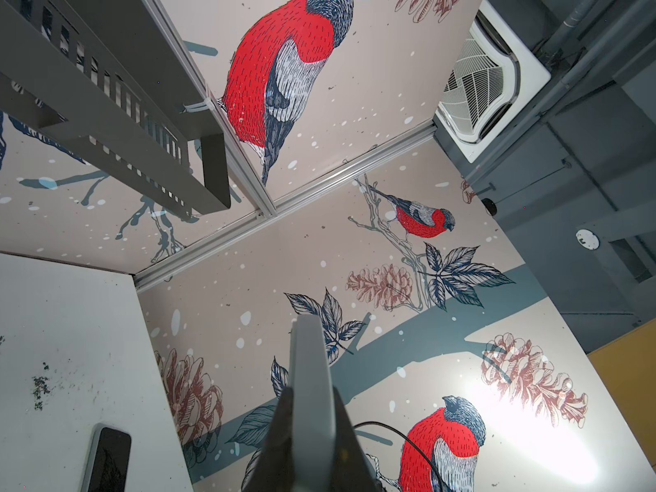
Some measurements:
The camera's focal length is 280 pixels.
### The spot at 228,274 is how far from the camera? I need it in millimetres. Number only.
771

### The spot at 68,109 is how far from the camera? I need it in millimetres. Number only.
158

### The spot at 238,392 is how far from the camera? I need it in millimetres. Number only.
707

### The spot at 366,74 is how far from the camera? I need it in millimetres. Number only.
538

